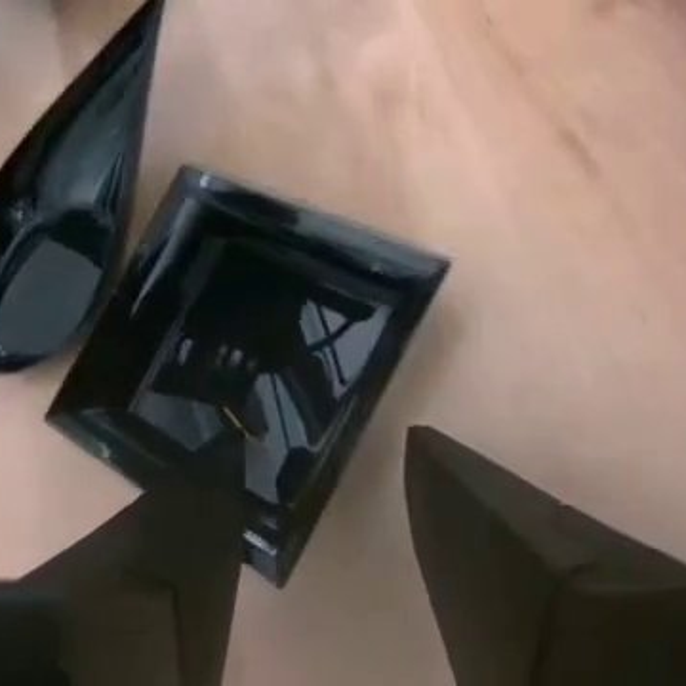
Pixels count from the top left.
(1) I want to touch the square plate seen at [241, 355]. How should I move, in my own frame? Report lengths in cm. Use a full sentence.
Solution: Your fingertips get to the square plate seen at [241, 355] if you move the hand 1.6 centimetres to the left, 1.1 centimetres up and 1.8 centimetres forward.
